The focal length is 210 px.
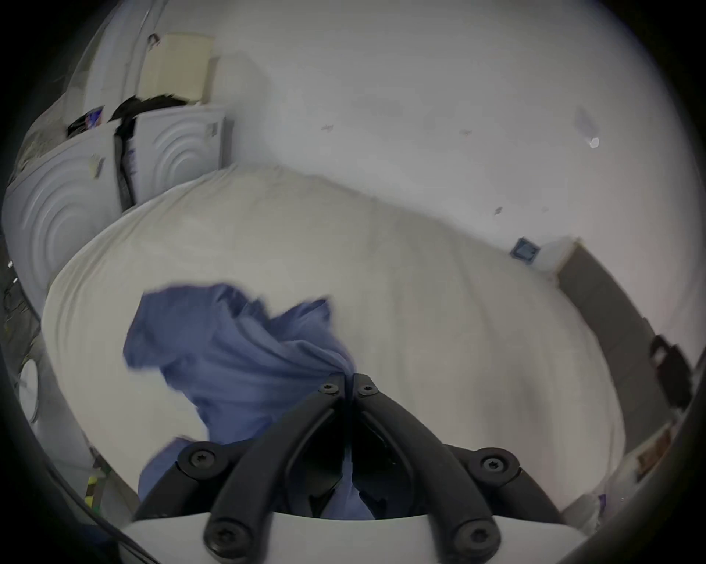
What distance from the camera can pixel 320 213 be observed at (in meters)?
0.625

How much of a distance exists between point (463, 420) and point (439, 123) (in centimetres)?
109.5

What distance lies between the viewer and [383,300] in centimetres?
40.0

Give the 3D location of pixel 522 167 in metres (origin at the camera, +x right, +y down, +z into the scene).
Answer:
(0.855, -0.588, 0.722)

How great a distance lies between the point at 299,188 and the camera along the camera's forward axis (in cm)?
75.2

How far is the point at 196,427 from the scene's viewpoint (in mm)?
161

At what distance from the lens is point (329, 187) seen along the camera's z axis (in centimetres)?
86.5

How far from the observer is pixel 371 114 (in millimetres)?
778

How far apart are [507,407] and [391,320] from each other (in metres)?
0.293

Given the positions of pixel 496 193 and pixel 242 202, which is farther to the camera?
pixel 496 193

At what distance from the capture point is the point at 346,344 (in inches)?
12.25

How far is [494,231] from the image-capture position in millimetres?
968

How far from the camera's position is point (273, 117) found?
85.0 centimetres

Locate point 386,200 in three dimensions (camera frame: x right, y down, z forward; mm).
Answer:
(170, -429, 1022)

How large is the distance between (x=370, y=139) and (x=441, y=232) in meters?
0.561

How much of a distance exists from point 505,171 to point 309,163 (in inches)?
40.30

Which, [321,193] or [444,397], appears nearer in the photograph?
[444,397]

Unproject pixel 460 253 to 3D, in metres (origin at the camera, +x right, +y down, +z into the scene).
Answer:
(0.394, -0.109, 0.705)

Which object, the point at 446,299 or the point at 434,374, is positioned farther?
the point at 446,299

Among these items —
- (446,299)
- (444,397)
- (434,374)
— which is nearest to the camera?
(444,397)

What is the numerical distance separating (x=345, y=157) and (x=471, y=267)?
785 mm

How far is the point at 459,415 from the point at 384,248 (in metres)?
0.434

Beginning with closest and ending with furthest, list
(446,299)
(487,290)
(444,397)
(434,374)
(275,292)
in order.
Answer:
1. (444,397)
2. (434,374)
3. (275,292)
4. (446,299)
5. (487,290)
